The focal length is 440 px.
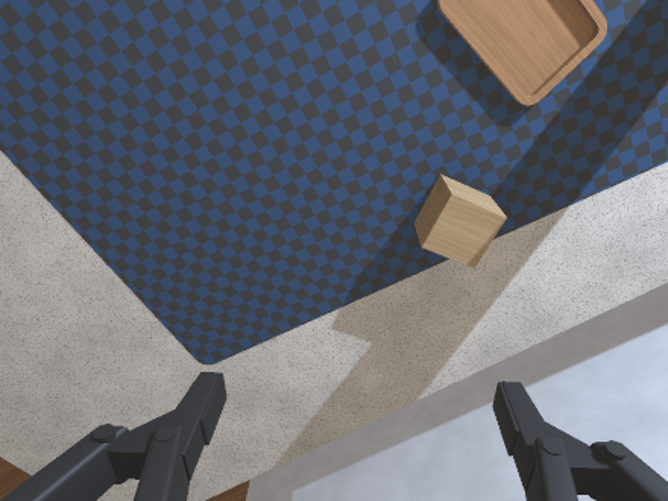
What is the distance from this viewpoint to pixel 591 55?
0.330 m

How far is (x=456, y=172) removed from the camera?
1.232ft

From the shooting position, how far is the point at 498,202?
1.267 feet

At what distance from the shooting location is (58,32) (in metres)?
0.341

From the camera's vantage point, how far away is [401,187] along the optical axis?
0.384 meters

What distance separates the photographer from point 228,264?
1.395 ft

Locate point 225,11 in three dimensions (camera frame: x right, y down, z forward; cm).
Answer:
(-7.7, -17.1, 33.0)

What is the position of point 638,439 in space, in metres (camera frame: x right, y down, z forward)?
(0.382, 0.237, 0.516)

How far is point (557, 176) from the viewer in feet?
1.225

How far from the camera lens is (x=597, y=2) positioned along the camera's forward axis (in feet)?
1.034

